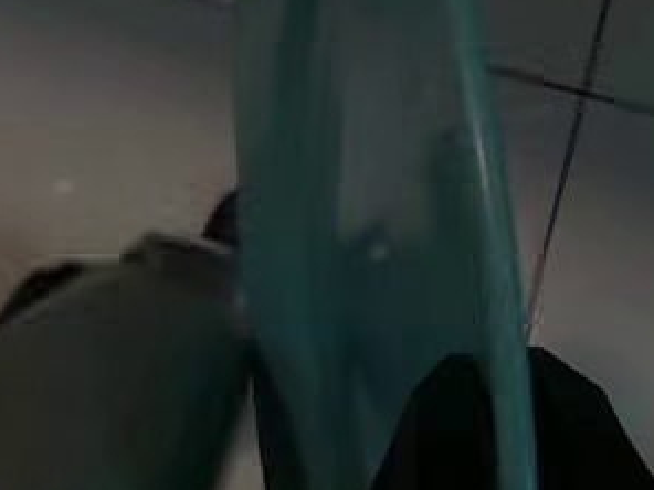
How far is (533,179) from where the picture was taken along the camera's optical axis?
0.644 meters

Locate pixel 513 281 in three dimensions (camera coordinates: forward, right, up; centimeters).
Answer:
(7.4, 1.6, -0.3)

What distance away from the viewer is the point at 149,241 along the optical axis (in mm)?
267

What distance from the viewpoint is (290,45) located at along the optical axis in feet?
0.556

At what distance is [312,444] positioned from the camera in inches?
6.64

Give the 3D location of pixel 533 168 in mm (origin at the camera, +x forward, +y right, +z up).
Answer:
(644, 153, 57)

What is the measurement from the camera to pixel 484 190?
7.4cm

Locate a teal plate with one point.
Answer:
(359,204)

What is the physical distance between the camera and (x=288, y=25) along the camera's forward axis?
16.8 centimetres

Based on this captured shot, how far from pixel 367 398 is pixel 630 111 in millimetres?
558

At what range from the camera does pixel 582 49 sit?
643mm

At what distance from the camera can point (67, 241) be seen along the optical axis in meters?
0.641

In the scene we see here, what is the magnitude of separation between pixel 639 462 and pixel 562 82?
601 mm

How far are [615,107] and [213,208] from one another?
302mm
